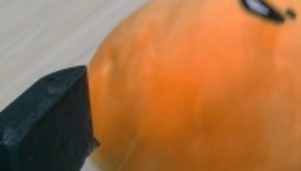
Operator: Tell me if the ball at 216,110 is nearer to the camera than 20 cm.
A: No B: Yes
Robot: B
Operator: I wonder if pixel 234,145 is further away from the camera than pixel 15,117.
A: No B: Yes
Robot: B
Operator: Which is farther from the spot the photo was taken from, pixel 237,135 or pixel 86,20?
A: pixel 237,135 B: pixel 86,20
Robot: B
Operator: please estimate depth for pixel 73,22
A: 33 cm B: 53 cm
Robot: A
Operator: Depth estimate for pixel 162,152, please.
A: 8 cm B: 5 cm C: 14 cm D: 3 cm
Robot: C
